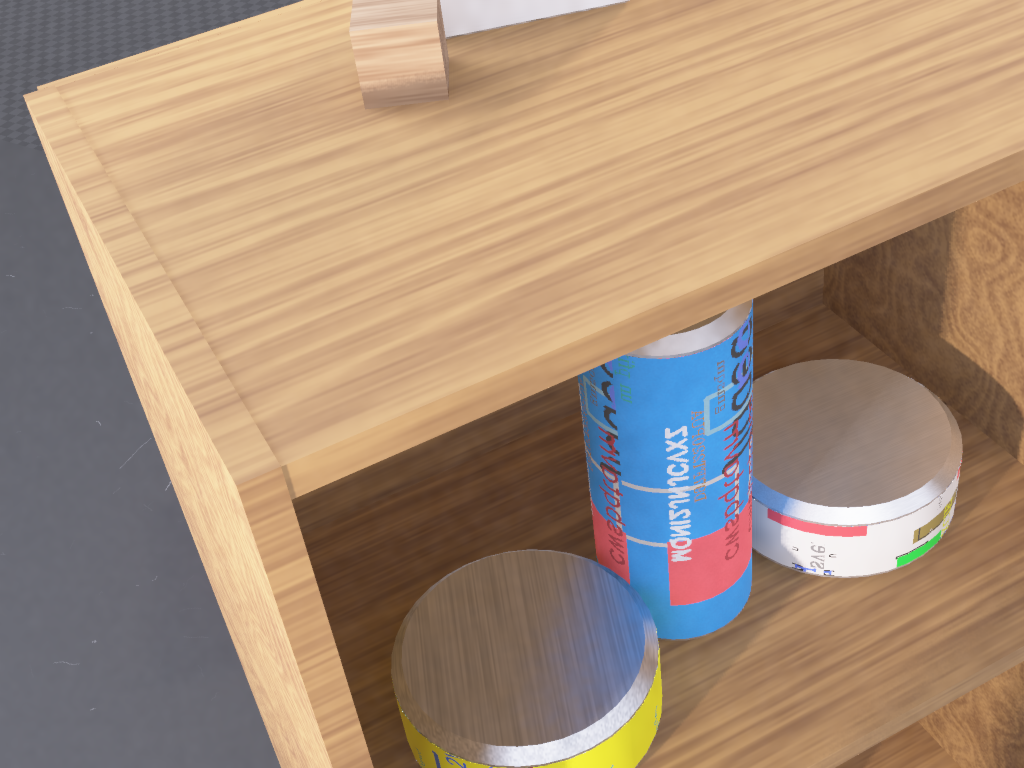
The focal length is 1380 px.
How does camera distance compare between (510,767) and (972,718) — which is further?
(972,718)

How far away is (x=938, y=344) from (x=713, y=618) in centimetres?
15.3

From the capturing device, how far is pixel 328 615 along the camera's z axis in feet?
1.631

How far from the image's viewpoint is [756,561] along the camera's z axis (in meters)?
0.494

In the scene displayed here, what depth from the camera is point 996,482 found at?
20.08 inches

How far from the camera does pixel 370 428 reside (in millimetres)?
265

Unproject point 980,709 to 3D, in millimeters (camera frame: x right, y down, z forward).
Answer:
(208, 144, 613)

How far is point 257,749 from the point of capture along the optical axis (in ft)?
2.337

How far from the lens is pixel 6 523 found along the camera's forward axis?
860 mm

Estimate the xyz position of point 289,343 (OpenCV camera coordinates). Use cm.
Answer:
(-4.6, -0.8, 28.8)

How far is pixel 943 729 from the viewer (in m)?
0.651

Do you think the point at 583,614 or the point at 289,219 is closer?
the point at 289,219

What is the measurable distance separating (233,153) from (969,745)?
18.05 inches

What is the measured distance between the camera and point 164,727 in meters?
0.729

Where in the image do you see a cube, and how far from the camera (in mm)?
(400,51), 349 mm

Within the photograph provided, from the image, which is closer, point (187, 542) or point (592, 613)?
point (592, 613)

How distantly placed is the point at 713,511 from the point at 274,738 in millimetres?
219

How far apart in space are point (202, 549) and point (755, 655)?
0.191m
